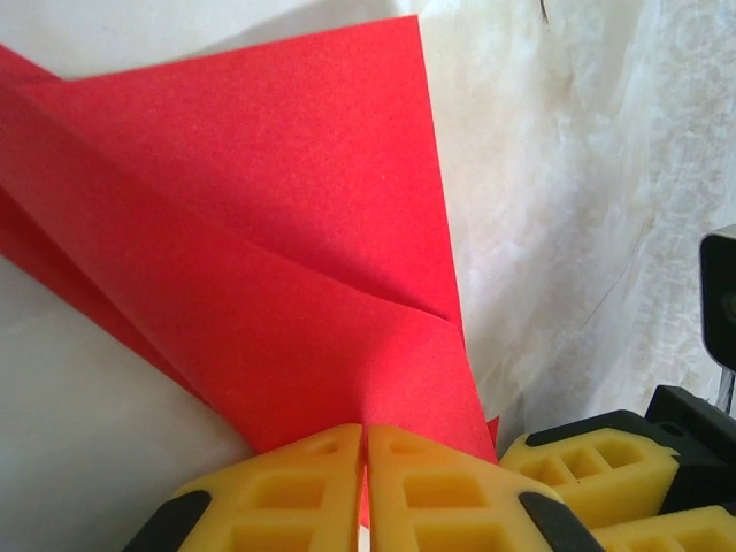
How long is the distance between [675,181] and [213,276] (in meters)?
0.262

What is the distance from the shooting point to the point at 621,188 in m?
0.185

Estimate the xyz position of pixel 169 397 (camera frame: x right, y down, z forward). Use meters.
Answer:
(-0.029, 0.018, 0.068)

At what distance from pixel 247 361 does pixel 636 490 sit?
0.100 m

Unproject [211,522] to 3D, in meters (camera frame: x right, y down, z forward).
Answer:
(-0.019, 0.031, 0.057)

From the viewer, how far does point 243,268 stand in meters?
0.069

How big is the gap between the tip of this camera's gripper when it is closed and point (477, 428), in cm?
4.4

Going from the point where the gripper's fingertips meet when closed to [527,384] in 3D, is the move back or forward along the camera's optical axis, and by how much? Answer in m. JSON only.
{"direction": "forward", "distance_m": 0.058}

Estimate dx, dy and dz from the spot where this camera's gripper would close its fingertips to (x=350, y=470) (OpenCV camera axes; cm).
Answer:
(-0.2, -0.5, -2.4)

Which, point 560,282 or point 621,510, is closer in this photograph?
point 621,510

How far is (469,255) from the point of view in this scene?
11.6cm

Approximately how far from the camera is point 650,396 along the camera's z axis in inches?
10.85

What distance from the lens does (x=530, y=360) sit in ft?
0.494

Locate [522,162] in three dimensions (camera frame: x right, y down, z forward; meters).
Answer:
(0.046, -0.033, 0.127)

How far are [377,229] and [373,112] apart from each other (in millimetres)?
22

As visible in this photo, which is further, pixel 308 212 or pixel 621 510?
pixel 621 510

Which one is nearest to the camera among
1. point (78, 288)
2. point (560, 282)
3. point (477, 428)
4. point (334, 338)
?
point (78, 288)

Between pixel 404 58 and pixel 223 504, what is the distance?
82mm

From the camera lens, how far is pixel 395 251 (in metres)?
0.093

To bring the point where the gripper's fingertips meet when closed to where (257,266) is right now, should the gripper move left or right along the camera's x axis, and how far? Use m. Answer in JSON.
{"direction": "left", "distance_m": 0.017}

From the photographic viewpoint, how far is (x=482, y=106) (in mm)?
110

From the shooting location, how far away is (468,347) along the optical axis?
12.2cm

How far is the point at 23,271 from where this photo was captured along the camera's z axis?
2.09 inches

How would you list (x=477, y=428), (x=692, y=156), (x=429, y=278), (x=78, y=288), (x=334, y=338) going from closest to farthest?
(x=78, y=288) → (x=334, y=338) → (x=429, y=278) → (x=477, y=428) → (x=692, y=156)

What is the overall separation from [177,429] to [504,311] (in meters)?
0.096
